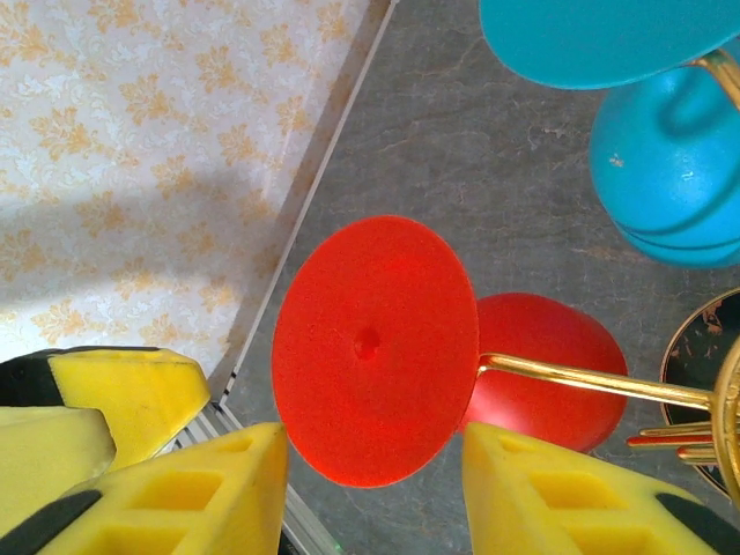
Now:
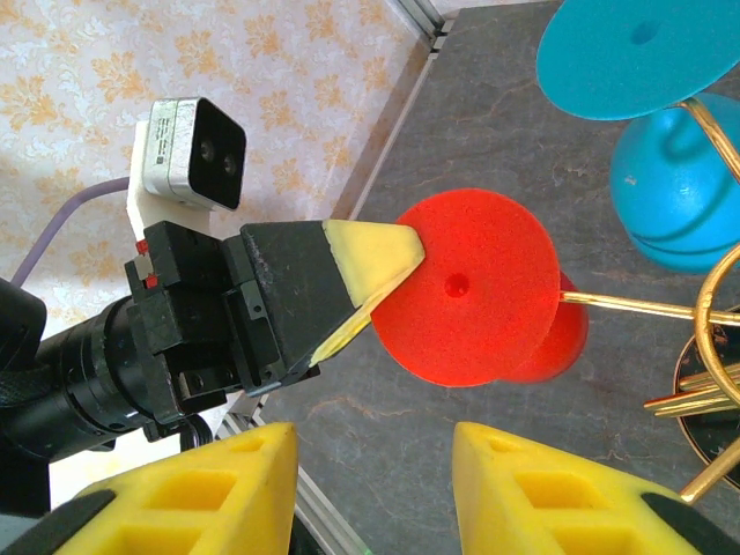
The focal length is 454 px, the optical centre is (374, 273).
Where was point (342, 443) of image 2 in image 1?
hidden
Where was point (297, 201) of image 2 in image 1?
[251, 172]
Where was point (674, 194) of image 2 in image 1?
[674, 180]
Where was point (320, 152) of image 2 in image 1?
[274, 115]
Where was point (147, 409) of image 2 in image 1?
moved
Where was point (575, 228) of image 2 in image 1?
[553, 198]
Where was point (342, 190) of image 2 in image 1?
[302, 156]
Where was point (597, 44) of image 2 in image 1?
out of view
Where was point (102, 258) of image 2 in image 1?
[25, 249]
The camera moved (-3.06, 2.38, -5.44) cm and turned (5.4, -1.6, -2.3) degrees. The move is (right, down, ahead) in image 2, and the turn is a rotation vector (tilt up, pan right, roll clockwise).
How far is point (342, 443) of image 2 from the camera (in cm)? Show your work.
In image 1: hidden, so can't triangulate
Depth ≈ 58.3 cm
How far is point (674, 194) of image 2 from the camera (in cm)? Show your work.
In image 1: (674, 180)
Lens distortion: small
With the camera's turn undone = (674, 180) rotated by (-5.4, 1.6, 2.3) degrees = (691, 235)
Disparity in y = 235 - 194 = 41 px
Pixels from centre = 235 - 273 = -38 px
Depth = (focal length · move down - pixels from centre · move ahead) / disparity = (454 · 2.38 - (-38) · (-5.44)) / 41 = (1080.52 - 206.72) / 41 = 873.8 / 41 = 21.3 cm
